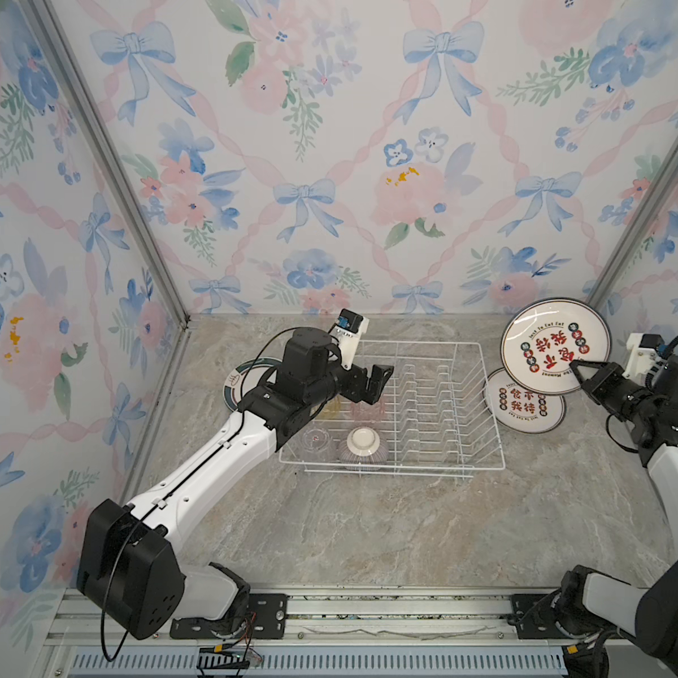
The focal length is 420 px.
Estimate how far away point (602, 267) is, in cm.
113.1
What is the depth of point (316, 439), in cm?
86.2
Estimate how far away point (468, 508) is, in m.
0.884
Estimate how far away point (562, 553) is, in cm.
82.7
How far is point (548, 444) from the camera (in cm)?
97.3
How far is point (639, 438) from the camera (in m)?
0.601
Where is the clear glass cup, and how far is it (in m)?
(315, 439), 0.861 m
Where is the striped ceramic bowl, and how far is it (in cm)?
(363, 442), 89.3 cm
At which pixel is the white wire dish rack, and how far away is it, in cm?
(433, 413), 102.5 cm
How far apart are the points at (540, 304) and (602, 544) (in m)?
0.493
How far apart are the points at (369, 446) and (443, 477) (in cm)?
18.6
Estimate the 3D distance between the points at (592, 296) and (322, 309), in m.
0.771
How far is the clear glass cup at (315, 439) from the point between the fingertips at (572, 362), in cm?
52.3
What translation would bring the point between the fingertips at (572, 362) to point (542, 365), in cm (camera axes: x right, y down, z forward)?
-4.5, 0.7, 2.9
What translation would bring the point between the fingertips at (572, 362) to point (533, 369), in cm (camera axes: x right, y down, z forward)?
-6.0, 1.4, 3.6
